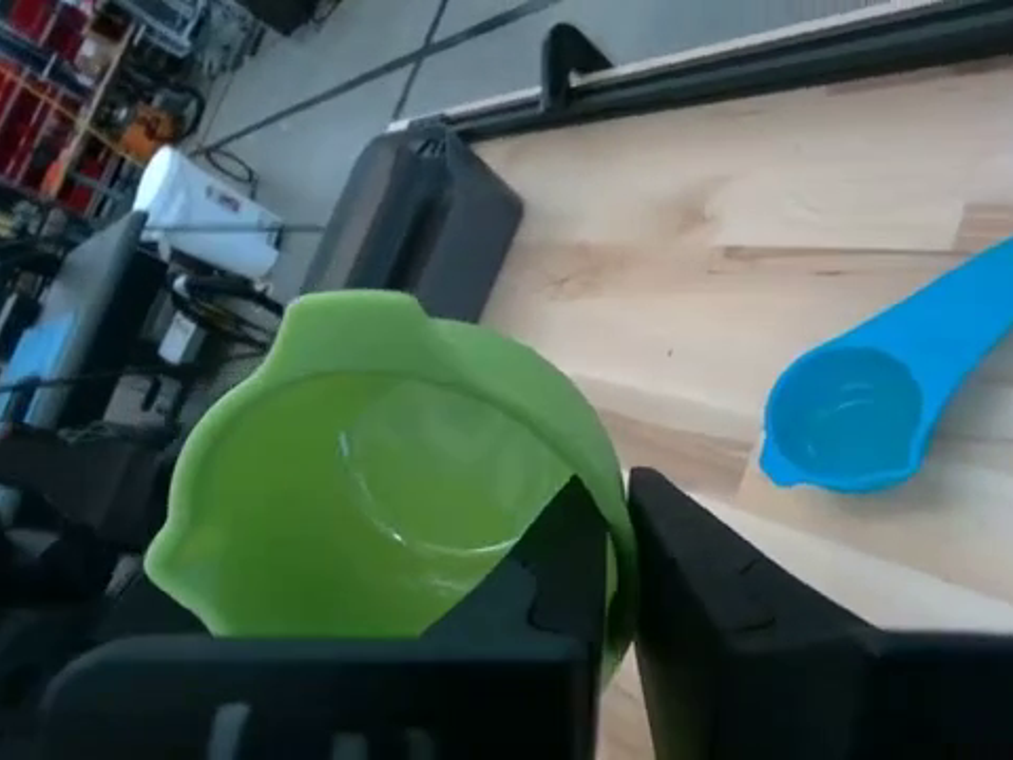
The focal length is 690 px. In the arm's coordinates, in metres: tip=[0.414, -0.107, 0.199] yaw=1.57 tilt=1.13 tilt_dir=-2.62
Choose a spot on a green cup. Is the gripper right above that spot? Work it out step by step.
Green cup: pixel (378, 461)
Going straight down, the gripper lands at: (1011, 654)
Gap right in the image ≈ -0.038 m
Gap up in the image ≈ 0.013 m
Image right, in the arm's axes = (cos(yaw), sin(yaw)) = (cos(1.57), sin(1.57)) = (0.001, 1.000)
Image up, in the arm's axes = (-sin(yaw), cos(yaw)) = (-1.000, 0.001)
Move = gap right × image right + gap up × image up = -0.038 × (0.001, 1.000) + 0.013 × (-1.000, 0.001) = (-0.013, -0.038) m
New position = tip + move = (0.414, -0.107) + (-0.013, -0.038) = (0.401, -0.145) m
Distance to move = √((-0.013)² + (-0.038)²) = 0.040 m
Lined up (within 0.02 m)? 0.040 ≥ 0.02, so no
